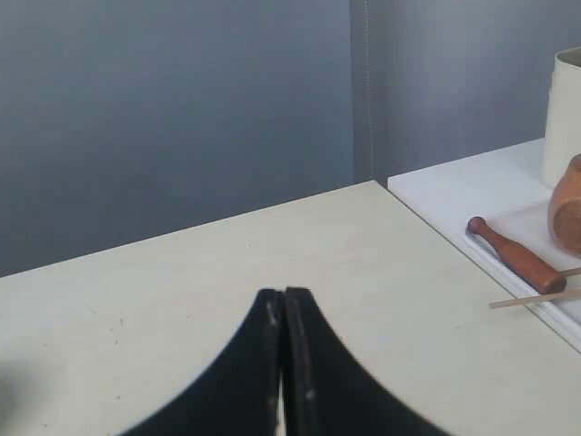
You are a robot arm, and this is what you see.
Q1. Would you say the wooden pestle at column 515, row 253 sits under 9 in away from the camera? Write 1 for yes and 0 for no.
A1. 0

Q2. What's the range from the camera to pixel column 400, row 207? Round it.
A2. approx. 28 in

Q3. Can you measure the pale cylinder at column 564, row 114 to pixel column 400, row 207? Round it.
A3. approx. 10 in

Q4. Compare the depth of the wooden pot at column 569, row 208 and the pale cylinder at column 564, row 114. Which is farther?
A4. the pale cylinder

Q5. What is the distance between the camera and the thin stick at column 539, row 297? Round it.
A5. approx. 19 in

